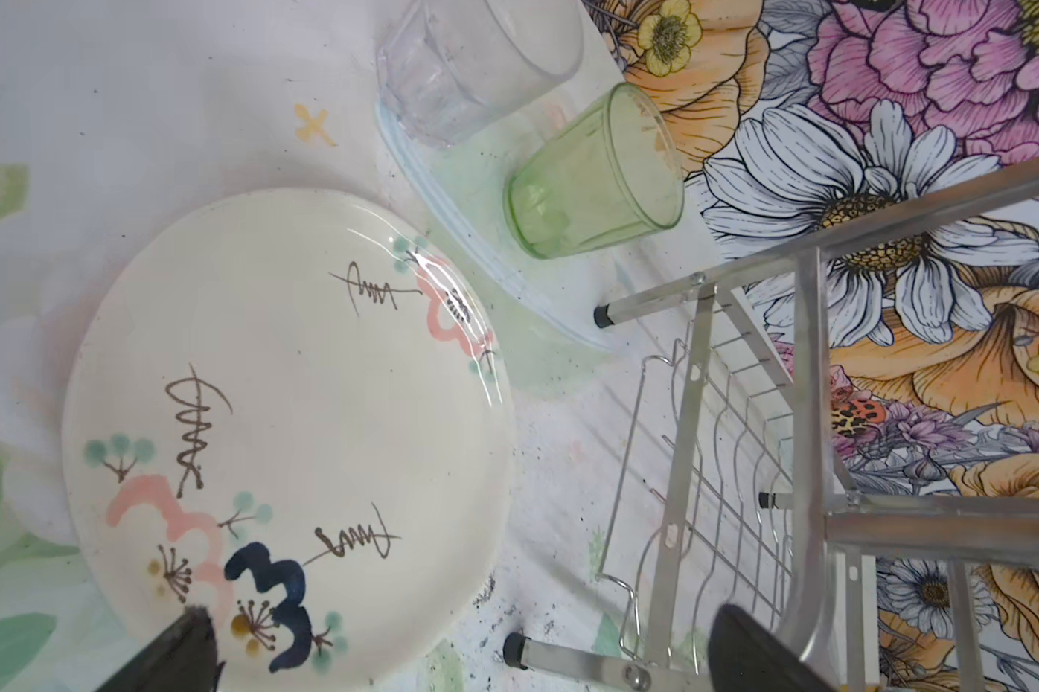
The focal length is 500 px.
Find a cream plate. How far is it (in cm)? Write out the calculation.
Location: (294, 425)
Opposite edges: (62, 434), (510, 456)
Span in pixels = sqrt((510 - 62)**2 + (456 - 434)**2) = 449 px
Actual span ~ 19.2 cm
Distance from the camera = focal length * actual span / span in pixels = 500 * 19.2 / 449 = 21.4 cm
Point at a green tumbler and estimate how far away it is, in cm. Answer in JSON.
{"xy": [588, 185], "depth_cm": 28.1}
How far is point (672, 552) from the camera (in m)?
0.25
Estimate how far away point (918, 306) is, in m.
0.57
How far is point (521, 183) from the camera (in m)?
0.33
